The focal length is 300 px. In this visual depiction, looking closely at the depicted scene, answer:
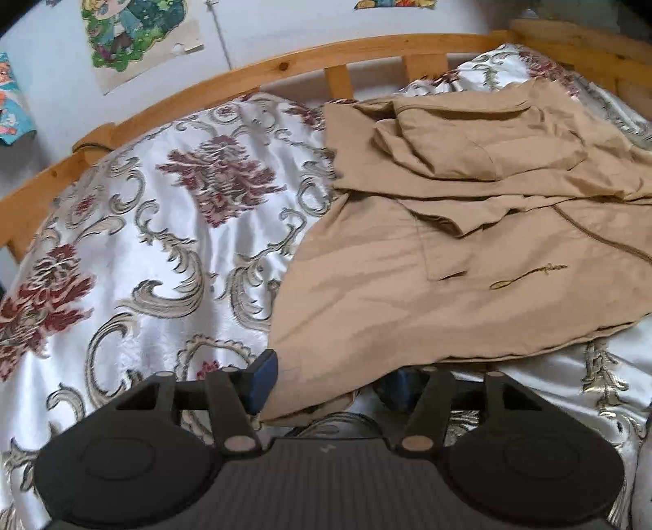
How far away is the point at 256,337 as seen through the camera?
0.220 m

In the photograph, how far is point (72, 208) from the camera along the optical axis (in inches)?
11.66

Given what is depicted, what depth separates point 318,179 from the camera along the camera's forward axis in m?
0.385

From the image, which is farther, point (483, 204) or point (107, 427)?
point (483, 204)

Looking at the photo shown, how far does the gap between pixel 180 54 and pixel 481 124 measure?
62.4cm

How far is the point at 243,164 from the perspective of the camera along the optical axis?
1.347 feet

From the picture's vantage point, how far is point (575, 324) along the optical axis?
0.142m

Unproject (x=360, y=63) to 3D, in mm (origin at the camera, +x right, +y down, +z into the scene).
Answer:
(70, -488, 550)

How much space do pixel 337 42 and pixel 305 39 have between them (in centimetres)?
8.6

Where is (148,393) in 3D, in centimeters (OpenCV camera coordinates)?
(-5.8, 3.5, 8.0)

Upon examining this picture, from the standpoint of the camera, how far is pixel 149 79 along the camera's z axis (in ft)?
1.577

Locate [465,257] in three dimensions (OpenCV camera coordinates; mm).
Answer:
(110, -20, 229)

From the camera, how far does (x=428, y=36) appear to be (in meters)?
0.512

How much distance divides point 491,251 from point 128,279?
0.984ft

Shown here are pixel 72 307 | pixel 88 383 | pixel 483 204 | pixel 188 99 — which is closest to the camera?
pixel 88 383

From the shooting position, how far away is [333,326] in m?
0.181

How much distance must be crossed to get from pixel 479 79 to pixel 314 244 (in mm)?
553

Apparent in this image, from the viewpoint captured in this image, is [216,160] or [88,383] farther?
[216,160]

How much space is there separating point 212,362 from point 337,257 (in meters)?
0.125

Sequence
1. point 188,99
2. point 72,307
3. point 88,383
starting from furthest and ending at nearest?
1. point 188,99
2. point 72,307
3. point 88,383

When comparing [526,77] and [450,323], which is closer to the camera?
[450,323]

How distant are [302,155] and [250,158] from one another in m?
0.080

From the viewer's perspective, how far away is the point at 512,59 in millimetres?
450
